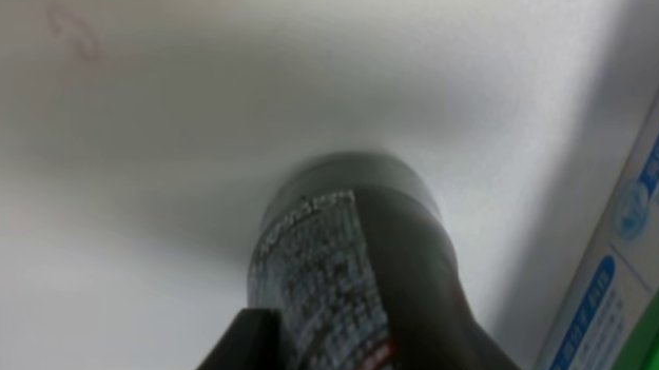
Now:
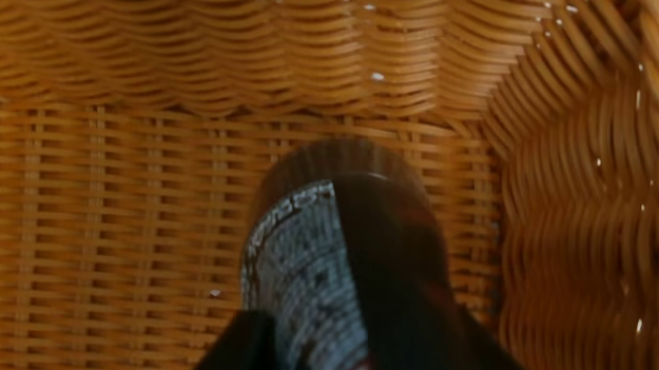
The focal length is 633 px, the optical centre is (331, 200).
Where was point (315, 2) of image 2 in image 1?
out of view
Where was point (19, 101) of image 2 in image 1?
out of view
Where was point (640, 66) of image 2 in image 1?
out of view
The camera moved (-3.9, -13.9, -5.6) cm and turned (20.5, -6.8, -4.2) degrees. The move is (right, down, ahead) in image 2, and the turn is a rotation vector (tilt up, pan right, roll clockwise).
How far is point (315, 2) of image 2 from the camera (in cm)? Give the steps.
In image 1: out of view, so can't triangulate
Estimated depth ≈ 15.9 cm
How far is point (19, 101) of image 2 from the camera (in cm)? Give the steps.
In image 1: out of view, so can't triangulate
Estimated depth ≈ 22.2 cm
